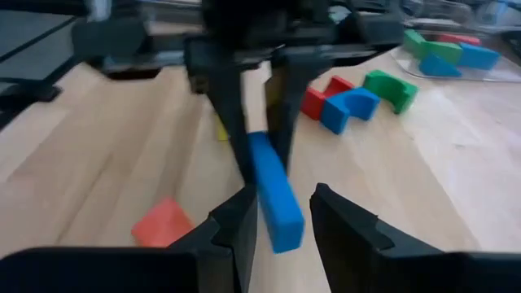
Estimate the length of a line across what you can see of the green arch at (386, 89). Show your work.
True size ≈ 6.3 cm
Endpoints: (364, 79), (411, 102)
Size in pixels = √((411 − 364)² + (102 − 79)²) = 52 px
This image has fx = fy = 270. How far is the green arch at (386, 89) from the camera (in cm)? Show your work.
Distance from the camera = focal length × true size ÷ size in pixels = 270 × 6.3 ÷ 52 = 32.7 cm
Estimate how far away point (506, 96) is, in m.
0.386
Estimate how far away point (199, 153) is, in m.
0.251
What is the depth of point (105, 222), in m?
0.191
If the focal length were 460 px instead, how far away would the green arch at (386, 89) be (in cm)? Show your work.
Distance from the camera = focal length × true size ÷ size in pixels = 460 × 6.3 ÷ 52 = 55.7 cm
